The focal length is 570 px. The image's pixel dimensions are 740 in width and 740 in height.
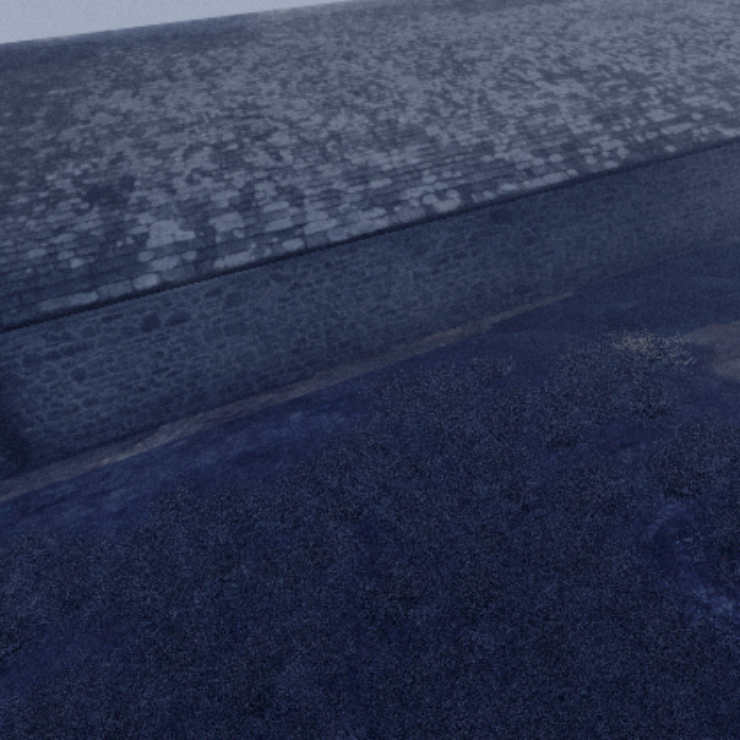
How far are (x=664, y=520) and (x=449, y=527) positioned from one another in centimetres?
242

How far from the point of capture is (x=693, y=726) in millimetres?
4036

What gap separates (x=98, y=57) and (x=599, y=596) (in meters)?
16.9

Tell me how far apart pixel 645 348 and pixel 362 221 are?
6.45m

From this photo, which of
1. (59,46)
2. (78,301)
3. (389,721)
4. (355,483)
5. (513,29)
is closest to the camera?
(389,721)

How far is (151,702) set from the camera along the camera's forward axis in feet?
18.1

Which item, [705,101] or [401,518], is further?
[705,101]

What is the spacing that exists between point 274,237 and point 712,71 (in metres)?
15.0

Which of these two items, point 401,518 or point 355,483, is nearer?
point 401,518

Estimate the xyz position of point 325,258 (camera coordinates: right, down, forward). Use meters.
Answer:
(-0.96, -2.53, 12.48)

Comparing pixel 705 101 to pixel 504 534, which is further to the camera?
pixel 705 101

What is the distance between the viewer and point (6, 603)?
7.45m

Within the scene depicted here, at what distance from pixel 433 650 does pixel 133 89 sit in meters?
14.7

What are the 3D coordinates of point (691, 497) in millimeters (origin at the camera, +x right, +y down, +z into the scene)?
(3521, 1360, 6187)

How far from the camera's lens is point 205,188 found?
12.7 metres

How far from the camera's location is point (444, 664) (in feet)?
17.3

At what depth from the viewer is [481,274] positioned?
542 inches

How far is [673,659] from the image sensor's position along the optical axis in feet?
15.1

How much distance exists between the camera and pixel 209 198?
41.3 feet

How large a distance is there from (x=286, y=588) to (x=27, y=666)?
298cm

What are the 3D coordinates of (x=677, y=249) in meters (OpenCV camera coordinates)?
(8.78, -3.46, 15.45)

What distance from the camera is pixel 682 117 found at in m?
15.0

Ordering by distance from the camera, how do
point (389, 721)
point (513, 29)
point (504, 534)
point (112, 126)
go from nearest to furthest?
point (389, 721) → point (504, 534) → point (112, 126) → point (513, 29)
